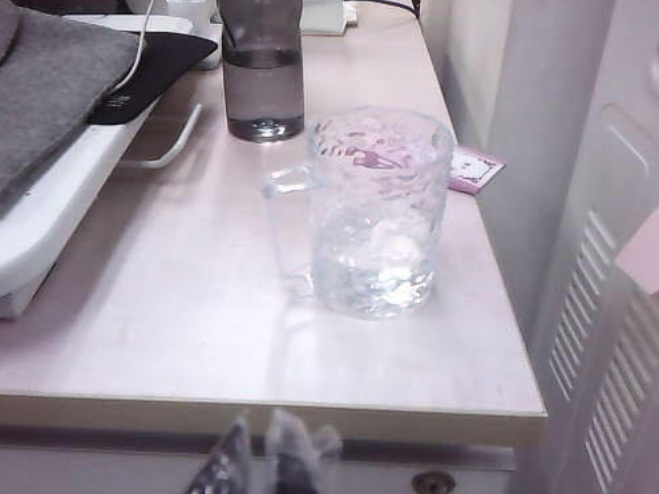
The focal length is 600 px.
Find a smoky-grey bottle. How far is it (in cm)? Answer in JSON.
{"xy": [262, 11], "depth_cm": 47.7}
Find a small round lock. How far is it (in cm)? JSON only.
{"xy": [433, 485], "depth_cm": 34.2}
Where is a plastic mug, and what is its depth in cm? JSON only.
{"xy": [380, 210], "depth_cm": 30.0}
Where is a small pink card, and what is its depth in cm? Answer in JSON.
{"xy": [474, 170], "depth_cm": 47.4}
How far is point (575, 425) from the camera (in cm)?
50.8
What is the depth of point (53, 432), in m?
0.32
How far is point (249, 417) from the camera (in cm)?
29.9
